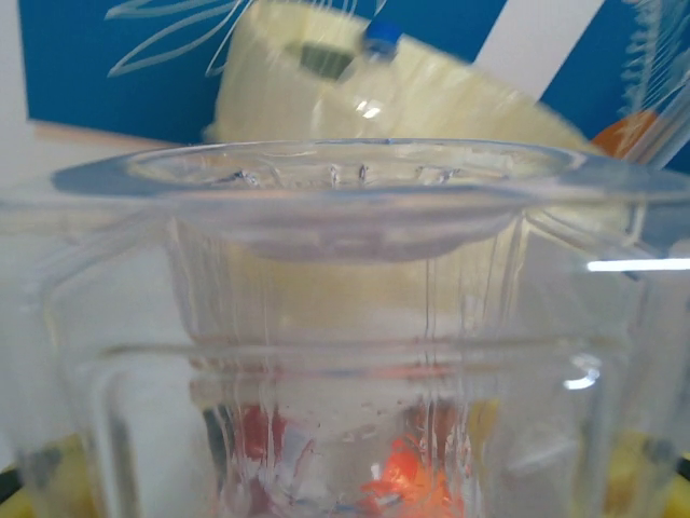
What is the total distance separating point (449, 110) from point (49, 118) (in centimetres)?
36.4

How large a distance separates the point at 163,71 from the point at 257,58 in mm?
214

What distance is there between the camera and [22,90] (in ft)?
1.16

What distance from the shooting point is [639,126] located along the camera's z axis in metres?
0.64

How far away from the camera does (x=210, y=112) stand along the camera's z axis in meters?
0.42

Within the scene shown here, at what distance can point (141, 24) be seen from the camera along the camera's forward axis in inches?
13.72

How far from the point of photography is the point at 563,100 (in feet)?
1.82

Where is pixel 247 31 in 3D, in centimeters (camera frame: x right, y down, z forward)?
(-5.3, -12.1, 22.6)

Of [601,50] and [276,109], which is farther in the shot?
[601,50]

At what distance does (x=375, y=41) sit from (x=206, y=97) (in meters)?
0.17

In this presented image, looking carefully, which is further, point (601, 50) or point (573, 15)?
point (601, 50)

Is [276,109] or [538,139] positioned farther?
[538,139]

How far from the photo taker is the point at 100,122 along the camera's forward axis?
0.39 m

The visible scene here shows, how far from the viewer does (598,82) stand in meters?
0.55

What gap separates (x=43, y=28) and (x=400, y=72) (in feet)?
0.97

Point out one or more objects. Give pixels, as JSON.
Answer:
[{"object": "clear bottle", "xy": [345, 325]}]

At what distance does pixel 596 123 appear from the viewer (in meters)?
0.60

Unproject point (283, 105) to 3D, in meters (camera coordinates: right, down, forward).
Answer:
(-0.031, -0.076, 0.210)
